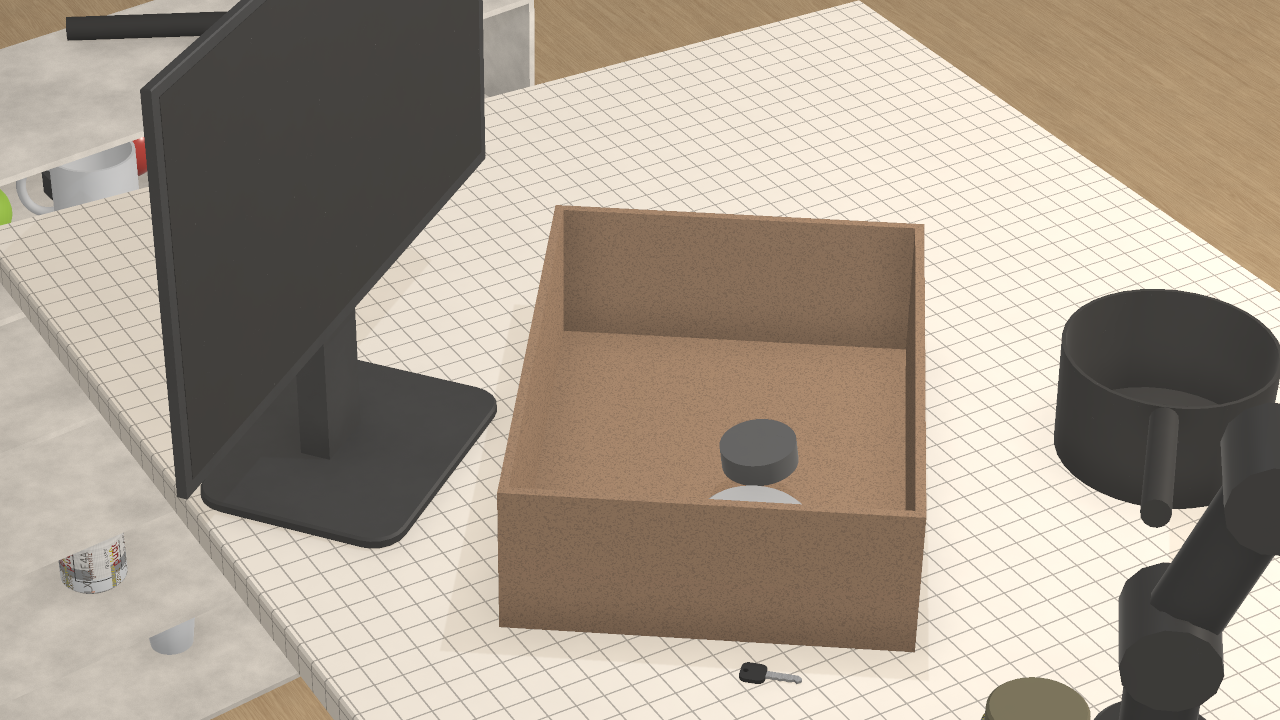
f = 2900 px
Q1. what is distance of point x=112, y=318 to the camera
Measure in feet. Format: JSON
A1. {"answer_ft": 8.0}

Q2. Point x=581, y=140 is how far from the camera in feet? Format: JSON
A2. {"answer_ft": 8.8}

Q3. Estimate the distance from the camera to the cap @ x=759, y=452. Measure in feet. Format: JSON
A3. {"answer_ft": 7.2}

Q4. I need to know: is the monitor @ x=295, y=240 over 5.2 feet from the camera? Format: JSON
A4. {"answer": true}

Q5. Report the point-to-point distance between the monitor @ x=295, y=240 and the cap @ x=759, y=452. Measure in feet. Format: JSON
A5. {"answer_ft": 1.3}

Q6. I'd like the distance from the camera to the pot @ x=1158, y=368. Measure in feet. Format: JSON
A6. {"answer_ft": 7.7}

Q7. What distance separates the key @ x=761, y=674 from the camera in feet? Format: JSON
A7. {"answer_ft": 6.7}

